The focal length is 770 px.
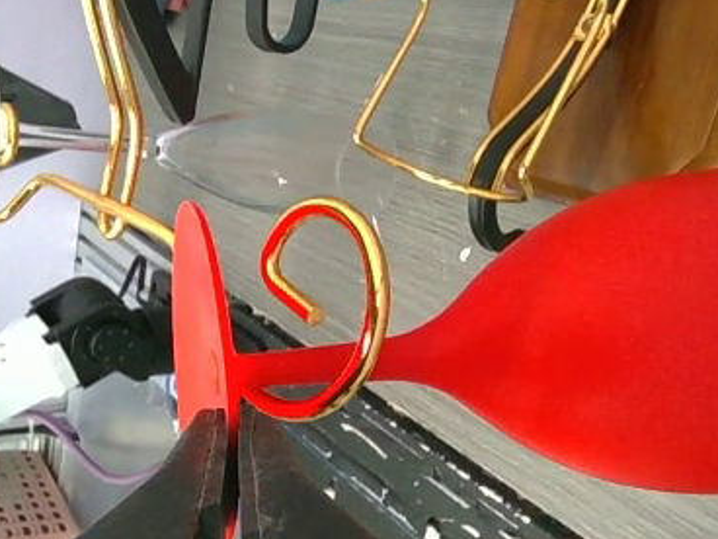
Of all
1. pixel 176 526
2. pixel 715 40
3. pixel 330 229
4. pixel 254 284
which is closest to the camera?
pixel 176 526

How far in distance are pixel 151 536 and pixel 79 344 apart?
0.540 meters

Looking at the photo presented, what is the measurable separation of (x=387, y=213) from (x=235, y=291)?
19.6cm

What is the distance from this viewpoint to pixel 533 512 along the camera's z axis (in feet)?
1.454

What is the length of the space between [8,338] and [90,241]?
33.8 centimetres

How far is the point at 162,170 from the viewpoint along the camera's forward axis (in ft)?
2.485

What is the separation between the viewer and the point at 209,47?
0.691 metres

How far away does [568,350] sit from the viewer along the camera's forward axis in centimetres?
16.0

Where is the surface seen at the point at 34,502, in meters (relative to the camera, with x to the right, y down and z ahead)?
(-0.411, 0.296, 0.908)

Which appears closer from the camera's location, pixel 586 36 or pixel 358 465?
pixel 586 36

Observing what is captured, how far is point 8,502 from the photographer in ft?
2.916

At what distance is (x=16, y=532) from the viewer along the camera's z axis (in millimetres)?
842

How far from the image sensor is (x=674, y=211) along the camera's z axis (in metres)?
0.171

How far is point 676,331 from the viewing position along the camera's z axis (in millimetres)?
159

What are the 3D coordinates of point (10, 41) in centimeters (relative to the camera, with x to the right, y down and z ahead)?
(-37.3, -24.6, 79.6)

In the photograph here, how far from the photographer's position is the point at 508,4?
45.7cm

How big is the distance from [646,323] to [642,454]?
2.7 centimetres

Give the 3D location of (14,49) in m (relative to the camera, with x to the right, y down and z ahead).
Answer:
(-0.371, -0.238, 0.800)

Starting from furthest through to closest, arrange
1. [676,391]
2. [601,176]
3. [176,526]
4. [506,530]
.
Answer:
[506,530], [601,176], [676,391], [176,526]

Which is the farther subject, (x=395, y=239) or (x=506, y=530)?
(x=395, y=239)

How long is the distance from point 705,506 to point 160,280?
522mm

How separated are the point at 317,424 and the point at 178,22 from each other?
0.404 m

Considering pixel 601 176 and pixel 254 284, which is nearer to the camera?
pixel 601 176
